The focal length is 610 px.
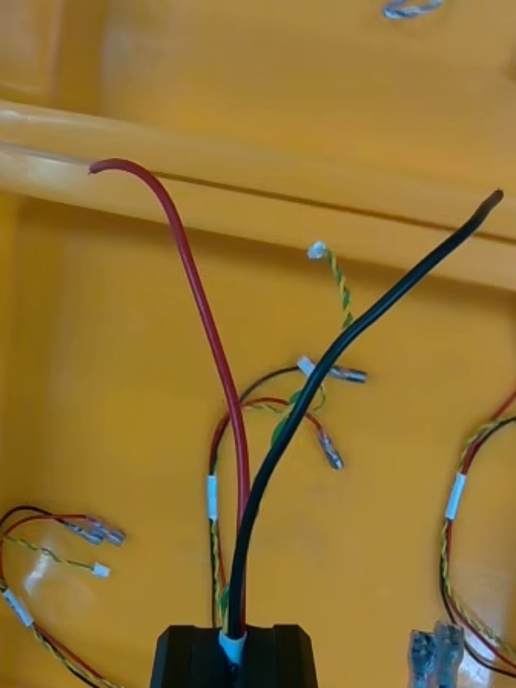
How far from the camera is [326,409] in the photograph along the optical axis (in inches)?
11.36

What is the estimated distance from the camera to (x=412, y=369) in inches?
11.11

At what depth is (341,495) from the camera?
0.297 m

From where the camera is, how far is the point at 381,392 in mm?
285

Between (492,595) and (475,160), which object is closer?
(475,160)

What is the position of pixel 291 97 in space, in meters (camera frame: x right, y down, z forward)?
(0.014, -0.106, 0.262)

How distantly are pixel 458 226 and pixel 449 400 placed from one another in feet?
0.336

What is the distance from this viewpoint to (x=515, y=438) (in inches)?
11.23

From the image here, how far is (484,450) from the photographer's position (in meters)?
0.287

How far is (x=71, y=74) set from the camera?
0.873 ft

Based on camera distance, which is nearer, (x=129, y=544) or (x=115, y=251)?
(x=115, y=251)

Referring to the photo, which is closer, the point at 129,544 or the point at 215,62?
the point at 215,62

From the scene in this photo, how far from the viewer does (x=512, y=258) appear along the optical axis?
0.684 feet

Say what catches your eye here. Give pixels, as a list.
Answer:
- cable (332, 358)

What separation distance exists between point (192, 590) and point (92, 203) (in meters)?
0.206

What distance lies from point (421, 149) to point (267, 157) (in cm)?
8.8

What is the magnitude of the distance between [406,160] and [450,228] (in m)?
0.069

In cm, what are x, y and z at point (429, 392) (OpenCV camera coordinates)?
(7.9, 2.2, 28.4)
